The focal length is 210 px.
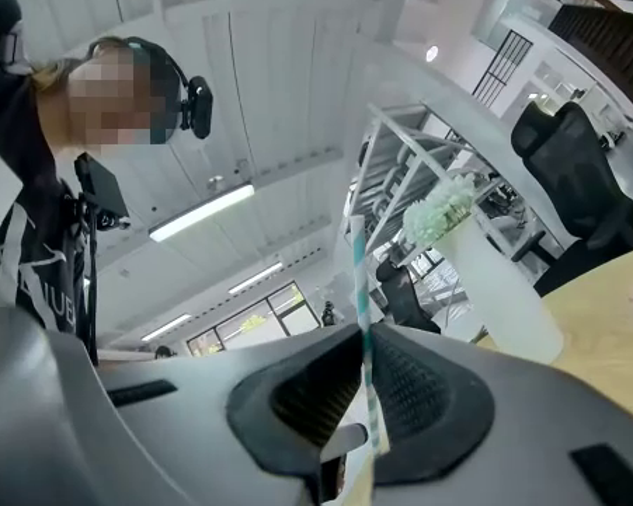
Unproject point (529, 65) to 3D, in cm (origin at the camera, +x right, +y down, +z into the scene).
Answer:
(495.0, -452.0, 220.7)

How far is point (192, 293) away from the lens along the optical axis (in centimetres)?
397.7

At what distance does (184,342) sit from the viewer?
5145 millimetres

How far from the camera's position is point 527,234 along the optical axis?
97.0 cm

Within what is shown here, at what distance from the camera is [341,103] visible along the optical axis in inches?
84.38

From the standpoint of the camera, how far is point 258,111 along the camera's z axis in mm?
1827

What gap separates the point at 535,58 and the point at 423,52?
295.7 cm

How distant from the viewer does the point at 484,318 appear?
0.238 m

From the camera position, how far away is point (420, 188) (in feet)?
5.488

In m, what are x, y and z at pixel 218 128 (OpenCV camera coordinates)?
(-0.985, -1.132, 1.791)

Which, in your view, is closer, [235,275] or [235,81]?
[235,81]

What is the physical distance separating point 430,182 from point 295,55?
1.725 metres

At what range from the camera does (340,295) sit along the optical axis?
5.094 m

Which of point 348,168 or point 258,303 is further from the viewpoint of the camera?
point 258,303

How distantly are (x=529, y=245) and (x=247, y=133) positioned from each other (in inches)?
99.33

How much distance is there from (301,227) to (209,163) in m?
2.603

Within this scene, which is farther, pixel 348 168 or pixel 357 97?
pixel 348 168

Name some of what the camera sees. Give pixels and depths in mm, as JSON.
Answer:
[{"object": "green-and-white striped straw", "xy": [362, 314], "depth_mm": 109}]
